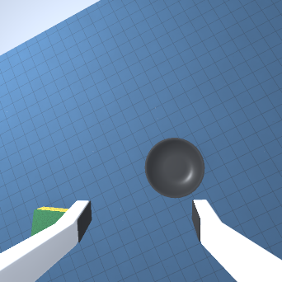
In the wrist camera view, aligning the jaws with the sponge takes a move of 9 inches to the left and 7 inches down.
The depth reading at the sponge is 18 inches.
